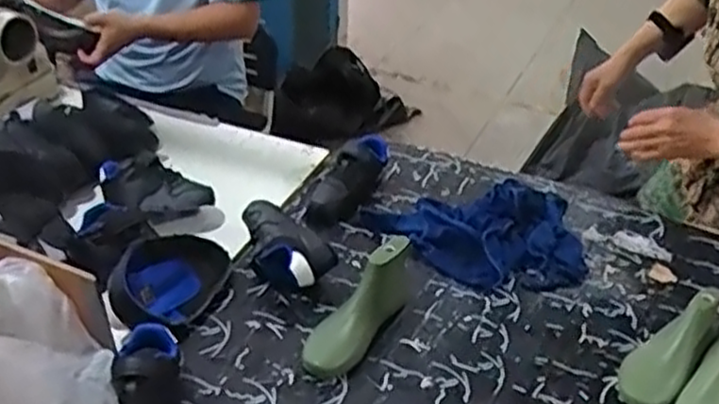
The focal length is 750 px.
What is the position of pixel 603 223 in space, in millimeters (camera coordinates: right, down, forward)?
(361, 31, 1108)

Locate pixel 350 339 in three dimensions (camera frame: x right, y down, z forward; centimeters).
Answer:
(-1.0, 15.6, 85.3)

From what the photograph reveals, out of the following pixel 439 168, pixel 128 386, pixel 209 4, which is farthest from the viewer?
pixel 209 4

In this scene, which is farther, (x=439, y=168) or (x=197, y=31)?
(x=197, y=31)

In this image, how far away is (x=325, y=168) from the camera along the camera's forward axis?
118.8 cm

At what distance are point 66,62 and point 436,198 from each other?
2.464 feet

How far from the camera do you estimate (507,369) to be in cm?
86.7

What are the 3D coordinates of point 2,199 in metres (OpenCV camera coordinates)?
(-0.467, -0.003, 0.978)

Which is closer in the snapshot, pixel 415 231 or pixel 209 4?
pixel 415 231

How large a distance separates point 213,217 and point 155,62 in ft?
1.91

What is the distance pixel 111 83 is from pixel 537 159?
1.39 meters

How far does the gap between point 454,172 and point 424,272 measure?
0.26 m

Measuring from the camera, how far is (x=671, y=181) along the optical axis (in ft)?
4.21

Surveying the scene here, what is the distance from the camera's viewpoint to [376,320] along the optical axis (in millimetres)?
890

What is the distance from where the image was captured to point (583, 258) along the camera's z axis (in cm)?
102.5

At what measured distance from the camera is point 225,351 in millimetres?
865

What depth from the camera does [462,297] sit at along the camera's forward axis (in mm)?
959

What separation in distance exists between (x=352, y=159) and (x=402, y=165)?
134 millimetres

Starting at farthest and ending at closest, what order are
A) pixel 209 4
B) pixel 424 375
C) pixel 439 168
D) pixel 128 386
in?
pixel 209 4
pixel 439 168
pixel 424 375
pixel 128 386

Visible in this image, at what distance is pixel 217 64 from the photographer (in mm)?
1658

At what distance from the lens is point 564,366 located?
873mm

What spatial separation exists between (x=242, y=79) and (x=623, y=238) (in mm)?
1010

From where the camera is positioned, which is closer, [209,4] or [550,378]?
[550,378]
